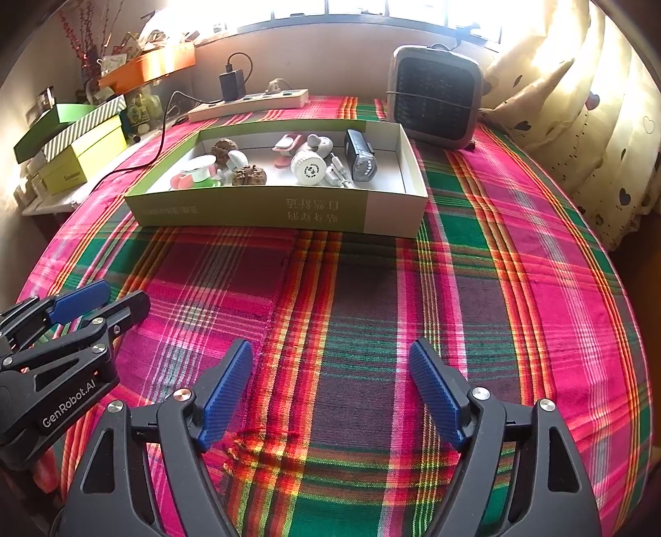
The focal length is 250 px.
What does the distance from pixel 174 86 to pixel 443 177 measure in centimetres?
69.1

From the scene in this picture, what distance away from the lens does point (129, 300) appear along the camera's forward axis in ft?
0.380

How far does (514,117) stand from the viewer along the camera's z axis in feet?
1.156

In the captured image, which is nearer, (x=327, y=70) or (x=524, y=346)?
(x=524, y=346)

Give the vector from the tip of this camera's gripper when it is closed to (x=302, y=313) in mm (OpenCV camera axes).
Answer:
(-15, -17, 6)

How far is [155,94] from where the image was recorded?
15.37 inches

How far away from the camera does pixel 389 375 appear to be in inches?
4.46

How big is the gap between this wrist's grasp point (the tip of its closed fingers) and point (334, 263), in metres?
0.053

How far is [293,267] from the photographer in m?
0.155

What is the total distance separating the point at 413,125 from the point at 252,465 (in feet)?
1.155

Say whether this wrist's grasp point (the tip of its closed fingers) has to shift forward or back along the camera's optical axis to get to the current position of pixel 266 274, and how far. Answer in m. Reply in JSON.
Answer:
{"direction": "forward", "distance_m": 0.023}

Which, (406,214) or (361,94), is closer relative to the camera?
(406,214)

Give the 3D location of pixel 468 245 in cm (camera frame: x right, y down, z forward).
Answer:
(10.3, -2.3, 16.6)

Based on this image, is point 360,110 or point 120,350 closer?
point 120,350

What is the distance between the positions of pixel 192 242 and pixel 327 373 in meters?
0.137

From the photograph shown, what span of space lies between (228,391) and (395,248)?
0.428ft

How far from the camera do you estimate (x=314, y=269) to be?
15.3 cm

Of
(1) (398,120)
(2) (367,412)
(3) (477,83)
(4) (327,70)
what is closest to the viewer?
(2) (367,412)

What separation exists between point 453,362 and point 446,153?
26.4cm

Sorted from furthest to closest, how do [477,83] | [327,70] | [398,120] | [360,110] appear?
1. [327,70]
2. [360,110]
3. [398,120]
4. [477,83]

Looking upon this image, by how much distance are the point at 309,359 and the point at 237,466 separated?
0.211 ft

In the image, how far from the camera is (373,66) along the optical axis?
1.419 feet

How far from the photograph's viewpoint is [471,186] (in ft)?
0.712

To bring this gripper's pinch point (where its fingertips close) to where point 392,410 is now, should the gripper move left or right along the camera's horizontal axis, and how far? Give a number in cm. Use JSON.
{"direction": "right", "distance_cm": 2.8}

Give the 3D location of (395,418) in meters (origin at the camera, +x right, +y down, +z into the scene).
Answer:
(0.031, 0.064, 0.100)

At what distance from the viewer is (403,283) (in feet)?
0.481

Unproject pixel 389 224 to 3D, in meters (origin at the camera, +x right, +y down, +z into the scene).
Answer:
(0.040, -0.034, 0.160)
